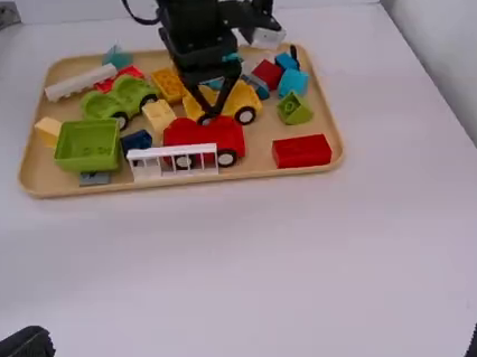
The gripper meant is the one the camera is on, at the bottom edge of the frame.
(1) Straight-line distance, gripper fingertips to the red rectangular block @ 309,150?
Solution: 43.0 centimetres
